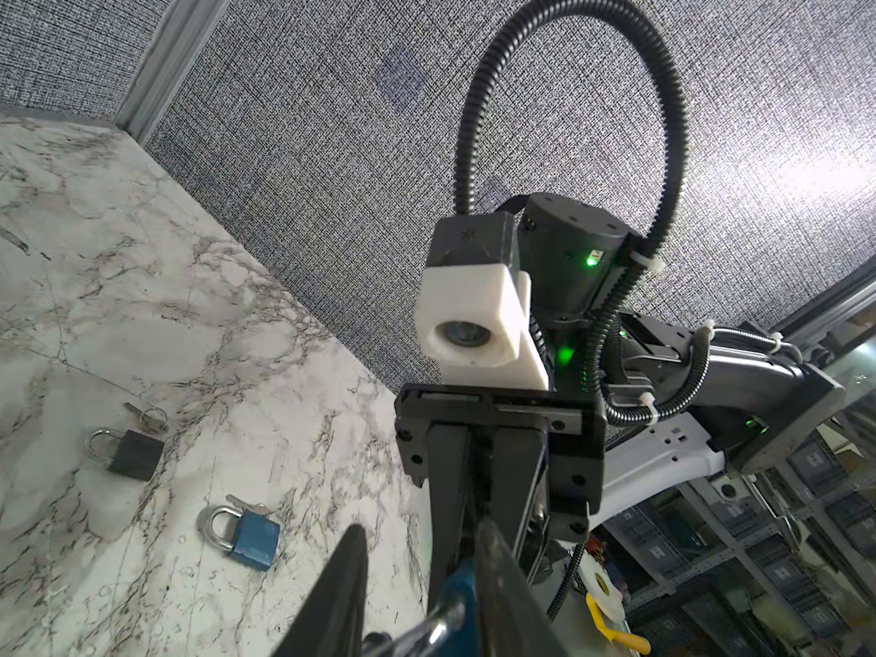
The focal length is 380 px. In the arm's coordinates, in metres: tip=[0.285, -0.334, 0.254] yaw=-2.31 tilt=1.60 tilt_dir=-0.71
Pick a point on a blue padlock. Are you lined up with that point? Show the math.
Blue padlock: pixel (254, 545)
Where the gripper would land, going straight down: below the picture
Gap right in the picture ~ 0.041 m
Gap up in the picture ~ 0.151 m
Picture right, in the arm's axes = (cos(yaw), sin(yaw)) = (cos(-2.31), sin(-2.31)) = (-0.674, -0.739)
Picture up, in the arm's axes = (-sin(yaw), cos(yaw)) = (0.739, -0.674)
Move = gap right * picture right + gap up * picture up = 0.041 * (-0.674, -0.739) + 0.151 * (0.739, -0.674) = (0.084, -0.132) m
Goal = tip + move = (0.285, -0.334) + (0.084, -0.132) = (0.369, -0.466) m
Distance to move = sqrt(0.084**2 + (-0.132)**2) = 0.156 m
Lined up (within 0.02 m)? 0.156 >= 0.02, so no
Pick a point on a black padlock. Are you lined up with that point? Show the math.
Black padlock: pixel (137, 451)
Where the gripper would land, going straight down: below the picture
Gap right in the picture ~ -0.074 m
Gap up in the picture ~ 0.167 m
Picture right, in the arm's axes = (cos(yaw), sin(yaw)) = (cos(-2.31), sin(-2.31)) = (-0.674, -0.739)
Picture up, in the arm's axes = (-sin(yaw), cos(yaw)) = (0.739, -0.674)
Move = gap right * picture right + gap up * picture up = -0.074 * (-0.674, -0.739) + 0.167 * (0.739, -0.674) = (0.173, -0.058) m
Goal = tip + move = (0.285, -0.334) + (0.173, -0.058) = (0.458, -0.392) m
Distance to move = sqrt(0.173**2 + (-0.058)**2) = 0.182 m
Lined up (within 0.02 m)? 0.182 >= 0.02, so no
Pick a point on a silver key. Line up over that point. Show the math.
Silver key: pixel (262, 510)
Where the gripper would land, going straight down: below the picture
Gap right in the picture ~ 0.038 m
Gap up in the picture ~ 0.189 m
Picture right, in the arm's axes = (cos(yaw), sin(yaw)) = (cos(-2.31), sin(-2.31)) = (-0.674, -0.739)
Picture up, in the arm's axes = (-sin(yaw), cos(yaw)) = (0.739, -0.674)
Move = gap right * picture right + gap up * picture up = 0.038 * (-0.674, -0.739) + 0.189 * (0.739, -0.674) = (0.114, -0.155) m
Goal = tip + move = (0.285, -0.334) + (0.114, -0.155) = (0.399, -0.489) m
Distance to move = sqrt(0.114**2 + (-0.155)**2) = 0.192 m
Lined up to begin with (within 0.02 m)? 0.192 >= 0.02, so no
